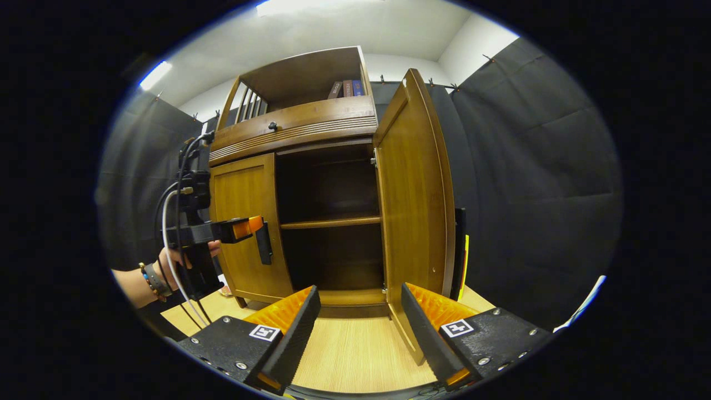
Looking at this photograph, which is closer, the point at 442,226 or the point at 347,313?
the point at 442,226

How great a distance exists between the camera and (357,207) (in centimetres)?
79.0

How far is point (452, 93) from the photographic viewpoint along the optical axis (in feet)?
3.145

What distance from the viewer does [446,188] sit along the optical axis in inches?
5.46

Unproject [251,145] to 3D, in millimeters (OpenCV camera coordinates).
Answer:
(-329, -205, 453)

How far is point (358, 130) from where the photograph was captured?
0.434 metres

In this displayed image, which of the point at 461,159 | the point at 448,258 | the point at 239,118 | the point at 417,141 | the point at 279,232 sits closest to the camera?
the point at 448,258

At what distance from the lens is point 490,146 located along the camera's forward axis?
2.569ft

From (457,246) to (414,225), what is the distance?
0.212ft

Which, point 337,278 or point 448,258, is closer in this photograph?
point 448,258

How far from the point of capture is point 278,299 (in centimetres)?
46.6

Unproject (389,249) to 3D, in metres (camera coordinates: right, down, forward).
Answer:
(0.072, 0.113, 0.377)

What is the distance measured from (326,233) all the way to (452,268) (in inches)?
28.67

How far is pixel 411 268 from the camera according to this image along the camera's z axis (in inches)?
9.27

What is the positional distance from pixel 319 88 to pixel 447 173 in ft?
3.330

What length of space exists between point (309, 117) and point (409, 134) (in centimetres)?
37.4

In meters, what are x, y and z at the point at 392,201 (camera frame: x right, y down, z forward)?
(0.066, -0.006, 0.322)

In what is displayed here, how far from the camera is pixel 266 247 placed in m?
0.419

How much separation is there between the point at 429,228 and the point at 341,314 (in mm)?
543

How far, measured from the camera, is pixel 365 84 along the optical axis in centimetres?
47.6

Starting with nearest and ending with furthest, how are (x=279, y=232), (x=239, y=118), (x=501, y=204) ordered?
(x=279, y=232) < (x=239, y=118) < (x=501, y=204)

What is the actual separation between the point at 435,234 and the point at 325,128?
1.385 feet

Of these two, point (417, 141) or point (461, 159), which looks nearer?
point (417, 141)
